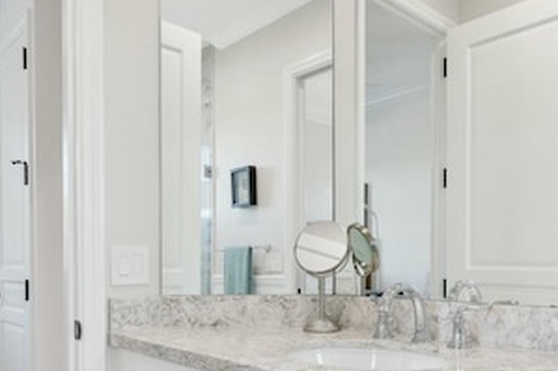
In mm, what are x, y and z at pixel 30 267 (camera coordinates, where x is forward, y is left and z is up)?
(2774, 1257, -426)

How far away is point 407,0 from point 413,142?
0.40 meters

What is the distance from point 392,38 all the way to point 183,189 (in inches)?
30.5

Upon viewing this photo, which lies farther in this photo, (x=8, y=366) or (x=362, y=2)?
(x=8, y=366)

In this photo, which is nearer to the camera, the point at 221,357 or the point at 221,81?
the point at 221,357

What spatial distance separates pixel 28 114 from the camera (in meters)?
2.97

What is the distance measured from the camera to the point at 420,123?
59.8 inches

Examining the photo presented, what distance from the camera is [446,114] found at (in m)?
1.45

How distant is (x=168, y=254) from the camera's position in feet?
5.56

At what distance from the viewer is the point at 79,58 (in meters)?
1.59

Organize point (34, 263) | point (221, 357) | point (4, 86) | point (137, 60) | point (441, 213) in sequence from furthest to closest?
point (4, 86) > point (34, 263) > point (137, 60) > point (441, 213) > point (221, 357)

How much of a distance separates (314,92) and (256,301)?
0.70 metres

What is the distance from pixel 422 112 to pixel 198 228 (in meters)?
0.77

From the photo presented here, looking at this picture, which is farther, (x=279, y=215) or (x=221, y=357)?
(x=279, y=215)

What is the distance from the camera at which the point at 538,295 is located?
122 cm

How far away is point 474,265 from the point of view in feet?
4.44

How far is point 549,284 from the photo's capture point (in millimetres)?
1208

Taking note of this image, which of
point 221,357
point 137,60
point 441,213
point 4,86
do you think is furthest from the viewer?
point 4,86

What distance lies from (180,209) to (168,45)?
515 mm

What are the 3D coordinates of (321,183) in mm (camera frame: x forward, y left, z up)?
(1777, -142, -1)

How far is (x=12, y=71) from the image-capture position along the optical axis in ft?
10.7

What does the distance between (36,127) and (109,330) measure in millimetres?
1678

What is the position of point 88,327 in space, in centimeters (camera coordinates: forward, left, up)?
(149, 53, -40)
